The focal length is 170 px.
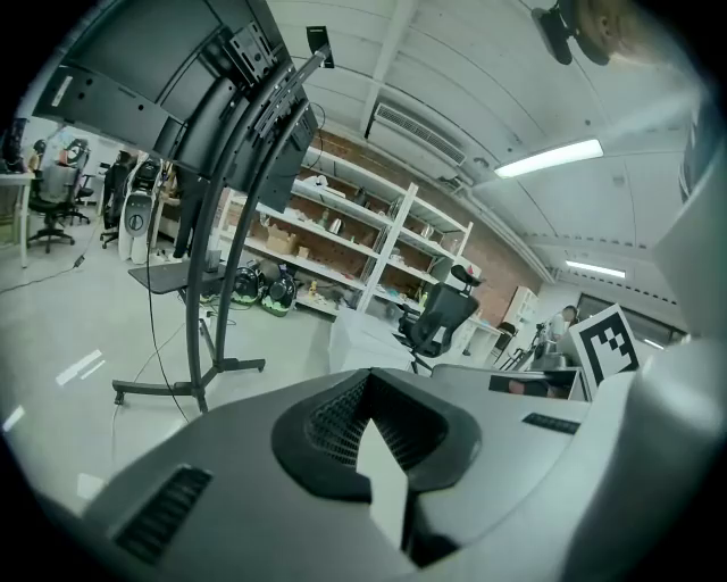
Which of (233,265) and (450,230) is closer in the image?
(233,265)

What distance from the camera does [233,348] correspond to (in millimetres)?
1028

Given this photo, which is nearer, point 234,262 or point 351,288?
point 234,262

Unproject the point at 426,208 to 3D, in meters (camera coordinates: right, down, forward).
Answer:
(0.768, -1.006, 2.073)

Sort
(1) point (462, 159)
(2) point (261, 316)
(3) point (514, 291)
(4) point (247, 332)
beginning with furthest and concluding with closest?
(3) point (514, 291), (1) point (462, 159), (2) point (261, 316), (4) point (247, 332)

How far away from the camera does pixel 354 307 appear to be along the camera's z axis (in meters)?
2.487

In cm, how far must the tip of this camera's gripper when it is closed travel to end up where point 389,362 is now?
113.7

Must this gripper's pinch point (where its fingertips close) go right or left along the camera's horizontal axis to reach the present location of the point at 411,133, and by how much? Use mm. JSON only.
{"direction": "right", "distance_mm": 541}

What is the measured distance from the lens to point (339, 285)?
2.711 metres

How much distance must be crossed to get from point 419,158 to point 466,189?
89.6 centimetres

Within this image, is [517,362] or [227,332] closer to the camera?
[227,332]

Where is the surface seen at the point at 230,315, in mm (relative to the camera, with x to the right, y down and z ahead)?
(-1279, 278, 1341)

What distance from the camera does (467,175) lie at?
228.9 centimetres

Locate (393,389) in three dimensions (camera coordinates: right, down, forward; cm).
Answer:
(1.4, 5.4, 8.1)

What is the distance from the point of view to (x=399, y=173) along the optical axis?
247.6 centimetres

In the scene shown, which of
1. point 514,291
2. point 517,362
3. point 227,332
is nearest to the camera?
point 227,332

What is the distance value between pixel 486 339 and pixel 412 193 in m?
3.042

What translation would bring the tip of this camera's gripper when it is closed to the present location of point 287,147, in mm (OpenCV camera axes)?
(-443, -811, 631)

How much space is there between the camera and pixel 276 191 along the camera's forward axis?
2.682ft

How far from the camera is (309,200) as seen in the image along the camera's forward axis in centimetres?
232.8

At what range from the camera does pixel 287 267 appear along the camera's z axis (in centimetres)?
226.5

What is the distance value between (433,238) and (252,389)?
3054 mm

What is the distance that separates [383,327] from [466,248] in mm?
2432

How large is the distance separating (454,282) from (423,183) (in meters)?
1.731

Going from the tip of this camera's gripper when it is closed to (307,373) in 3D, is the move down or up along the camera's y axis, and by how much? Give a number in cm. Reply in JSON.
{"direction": "down", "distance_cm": 61.1}

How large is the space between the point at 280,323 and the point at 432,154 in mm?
2804

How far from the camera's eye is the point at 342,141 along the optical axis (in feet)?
7.255
